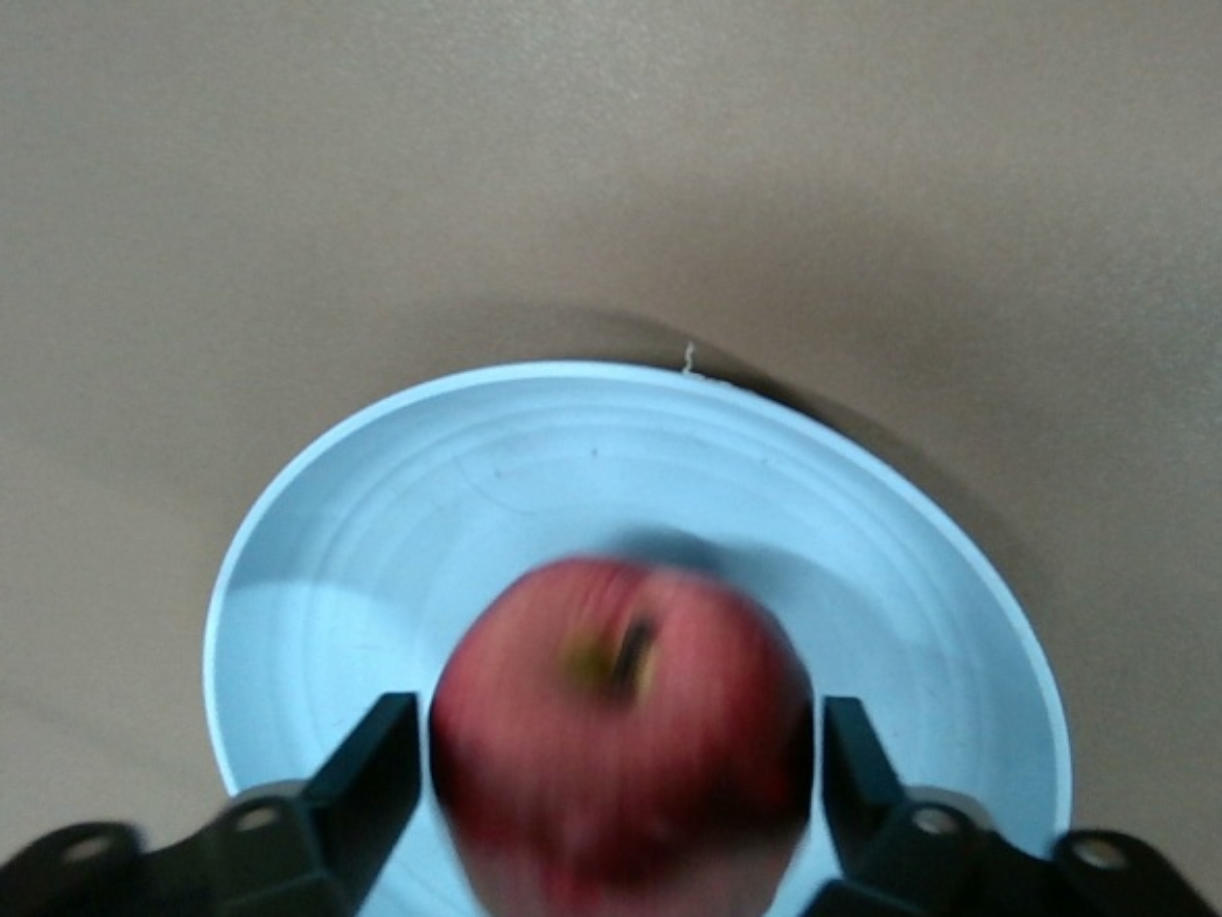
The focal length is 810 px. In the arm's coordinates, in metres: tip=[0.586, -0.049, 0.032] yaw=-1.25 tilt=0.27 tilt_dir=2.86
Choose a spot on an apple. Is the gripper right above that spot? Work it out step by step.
Apple: at (619, 714)
Spot straight below the gripper: (620, 752)
Offset right in the picture ≈ 0.007 m
Offset up in the picture ≈ 0.029 m
Picture right, in the arm's axes = (cos(yaw), sin(yaw)) = (cos(-1.25), sin(-1.25)) = (0.315, -0.949)
Picture up, in the arm's axes = (-sin(yaw), cos(yaw)) = (0.949, 0.315)
Move = offset right · picture right + offset up · picture up = 0.007 · (0.315, -0.949) + 0.029 · (0.949, 0.315) = (0.030, 0.002) m
Target = tip + move = (0.586, -0.049) + (0.030, 0.002) = (0.616, -0.047) m
Length of the move = √(0.030² + 0.002²) = 0.030 m
Lined up (within 0.02 m)? 0.030 ≥ 0.02, so no
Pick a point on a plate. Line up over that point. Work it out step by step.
Plate: at (478, 476)
Spot straight below the gripper: (620, 752)
Offset right in the picture ≈ -0.038 m
Offset up in the picture ≈ 0.048 m
Picture right, in the arm's axes = (cos(yaw), sin(yaw)) = (cos(-1.25), sin(-1.25)) = (0.315, -0.949)
Picture up, in the arm's axes = (-sin(yaw), cos(yaw)) = (0.949, 0.315)
Move = offset right · picture right + offset up · picture up = -0.038 · (0.315, -0.949) + 0.048 · (0.949, 0.315) = (0.034, 0.051) m
Target = tip + move = (0.586, -0.049) + (0.034, 0.051) = (0.620, 0.002) m
Length of the move = √(0.034² + 0.051²) = 0.061 m
Lined up before the move (within 0.02 m)? 0.061 ≥ 0.02, so no
